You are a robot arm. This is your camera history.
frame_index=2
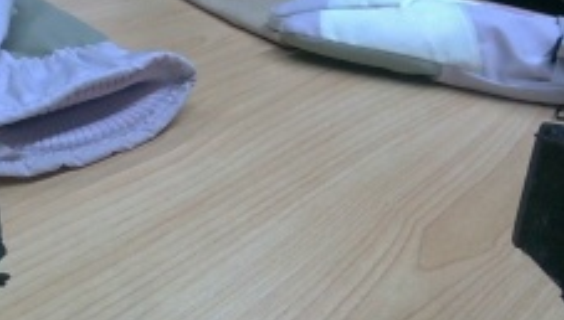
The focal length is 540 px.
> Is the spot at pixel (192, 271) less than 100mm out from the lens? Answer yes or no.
No
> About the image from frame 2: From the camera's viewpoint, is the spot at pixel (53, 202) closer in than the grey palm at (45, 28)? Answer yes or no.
Yes
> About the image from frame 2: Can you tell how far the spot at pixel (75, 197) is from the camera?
212mm
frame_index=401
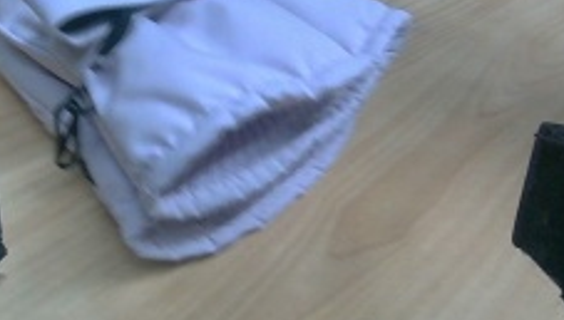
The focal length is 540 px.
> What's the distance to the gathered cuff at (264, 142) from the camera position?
183mm
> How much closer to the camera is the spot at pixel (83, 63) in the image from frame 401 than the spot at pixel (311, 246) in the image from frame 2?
35mm
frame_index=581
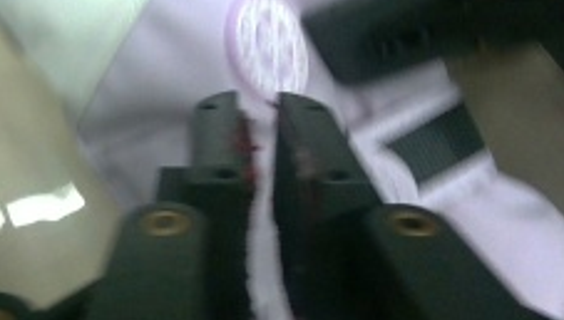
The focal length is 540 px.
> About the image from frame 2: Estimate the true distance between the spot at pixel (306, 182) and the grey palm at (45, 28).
182mm
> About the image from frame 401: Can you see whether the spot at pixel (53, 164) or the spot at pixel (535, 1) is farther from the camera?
The spot at pixel (535, 1)
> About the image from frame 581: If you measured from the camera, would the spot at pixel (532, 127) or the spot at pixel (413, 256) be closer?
The spot at pixel (413, 256)
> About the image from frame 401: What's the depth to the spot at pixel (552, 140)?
89mm
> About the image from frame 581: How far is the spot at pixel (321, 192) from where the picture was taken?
80mm
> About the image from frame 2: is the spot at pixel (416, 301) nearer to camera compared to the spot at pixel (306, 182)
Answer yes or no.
Yes
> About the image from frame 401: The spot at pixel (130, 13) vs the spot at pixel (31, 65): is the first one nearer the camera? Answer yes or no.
Yes
